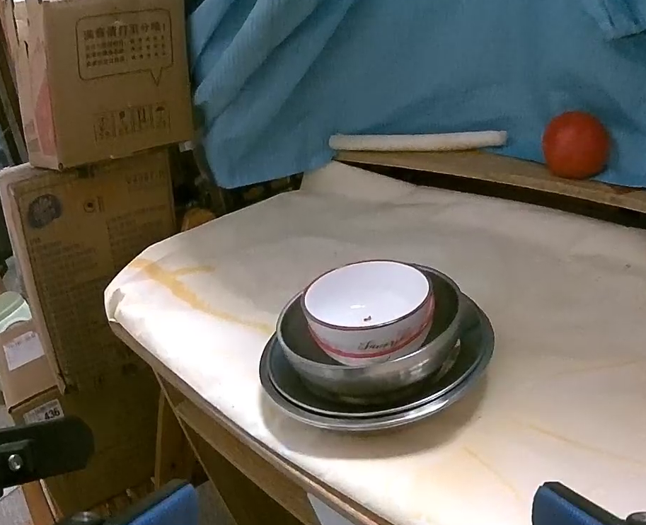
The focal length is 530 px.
(1) For the surface at 603,116 and the surface at 146,391, whose distance to the camera is larger?
Solution: the surface at 146,391
(2) Work out how far the surface at 235,14 is from the camera's viewpoint. No need to be exact.
Solution: 0.55 m
(3) How far back from the lens is the surface at 375,478? No need to be exact.
Solution: 0.28 m
(4) Is the surface at 384,113 nearer to the camera than the surface at 396,340, or the other way round?
Solution: the surface at 396,340
(5) please estimate depth for the surface at 489,141
No need to be exact.
Solution: 0.59 m
(6) What distance separates the surface at 375,478 from the surface at 603,116? No need to be exact.
Solution: 0.42 m
(7) Judging from the image, how far is the surface at 384,113 from the surface at 396,340? No need to be exact.
Solution: 0.43 m
